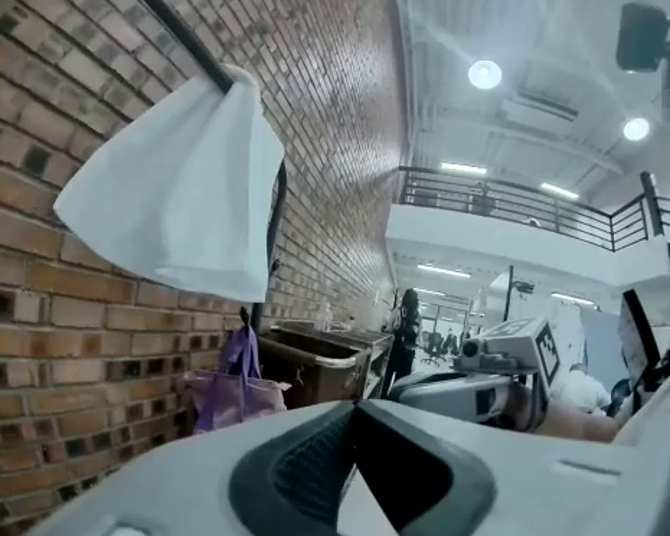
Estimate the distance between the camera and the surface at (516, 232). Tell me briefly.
About 9.3 feet from the camera.
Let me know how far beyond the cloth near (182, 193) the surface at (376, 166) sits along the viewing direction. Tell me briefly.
Roughly 6.4 feet farther from the camera.
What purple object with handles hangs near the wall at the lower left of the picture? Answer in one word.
Bag
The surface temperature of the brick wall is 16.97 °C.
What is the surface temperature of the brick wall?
The brick wall's surface temperature is 16.97 °C.
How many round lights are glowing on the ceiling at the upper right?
Two round lights
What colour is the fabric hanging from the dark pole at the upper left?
The hanging fabric is white.
